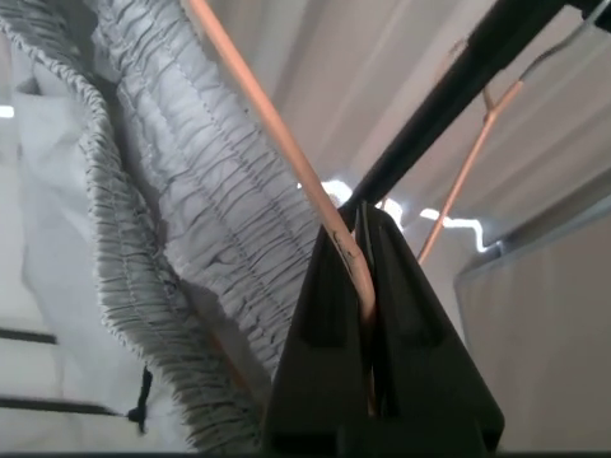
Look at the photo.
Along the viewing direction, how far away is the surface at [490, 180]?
130.5 cm
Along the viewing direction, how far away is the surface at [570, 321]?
105.6 cm
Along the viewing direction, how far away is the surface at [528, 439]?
109.2 cm
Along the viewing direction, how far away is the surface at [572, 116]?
103.2 cm
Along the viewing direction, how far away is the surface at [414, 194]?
137.3 cm
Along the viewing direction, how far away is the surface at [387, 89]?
104.3 cm
